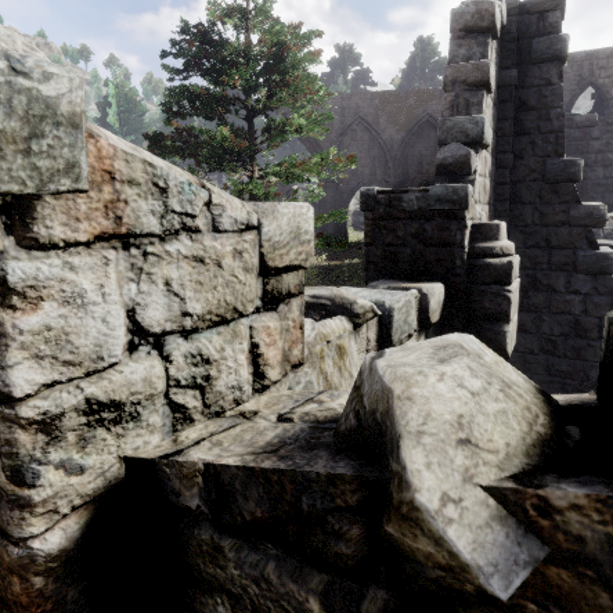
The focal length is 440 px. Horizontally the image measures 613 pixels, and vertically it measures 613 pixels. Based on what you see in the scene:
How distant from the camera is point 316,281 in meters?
21.3

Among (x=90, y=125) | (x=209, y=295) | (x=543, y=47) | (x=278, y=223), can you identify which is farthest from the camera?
(x=543, y=47)

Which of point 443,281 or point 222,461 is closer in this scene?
point 222,461

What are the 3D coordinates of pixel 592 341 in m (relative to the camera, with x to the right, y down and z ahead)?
(6.08, 0.72, 9.27)

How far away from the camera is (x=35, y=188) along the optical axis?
3.21ft

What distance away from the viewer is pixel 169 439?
141 centimetres

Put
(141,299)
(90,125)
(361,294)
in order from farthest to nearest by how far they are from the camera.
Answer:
(361,294) → (141,299) → (90,125)

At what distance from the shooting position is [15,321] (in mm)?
986

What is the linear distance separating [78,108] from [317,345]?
2.02 meters

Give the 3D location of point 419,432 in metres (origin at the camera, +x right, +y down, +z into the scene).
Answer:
(0.21, 0.23, 0.82)

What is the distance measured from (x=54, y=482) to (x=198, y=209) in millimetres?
844

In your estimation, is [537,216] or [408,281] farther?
[537,216]

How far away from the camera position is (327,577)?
0.98m

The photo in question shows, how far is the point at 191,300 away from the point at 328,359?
1.68 metres

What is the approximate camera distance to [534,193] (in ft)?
30.5

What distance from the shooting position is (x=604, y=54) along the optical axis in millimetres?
19516

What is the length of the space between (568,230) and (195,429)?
9.82 m

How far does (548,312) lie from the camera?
377 inches

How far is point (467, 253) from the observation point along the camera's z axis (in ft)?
17.3

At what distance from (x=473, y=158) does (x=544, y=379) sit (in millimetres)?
5670

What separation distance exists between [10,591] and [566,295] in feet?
34.1

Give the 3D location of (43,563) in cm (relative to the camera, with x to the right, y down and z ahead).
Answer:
(-64, 62, 111)

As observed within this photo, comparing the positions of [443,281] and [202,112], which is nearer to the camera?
[443,281]
